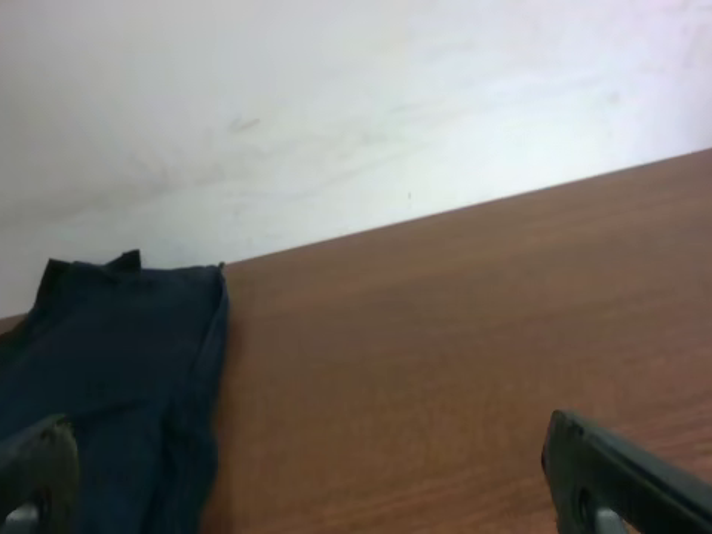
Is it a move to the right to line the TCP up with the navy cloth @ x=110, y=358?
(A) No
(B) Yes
(A)
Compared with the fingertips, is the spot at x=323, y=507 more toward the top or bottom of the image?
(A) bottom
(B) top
(A)
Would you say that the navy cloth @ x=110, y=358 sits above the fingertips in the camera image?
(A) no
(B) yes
(B)
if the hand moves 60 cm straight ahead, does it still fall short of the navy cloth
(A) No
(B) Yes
(A)
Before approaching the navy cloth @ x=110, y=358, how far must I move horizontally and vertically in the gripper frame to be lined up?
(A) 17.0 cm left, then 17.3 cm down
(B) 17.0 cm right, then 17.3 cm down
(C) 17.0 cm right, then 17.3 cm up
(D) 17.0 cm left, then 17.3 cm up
(A)
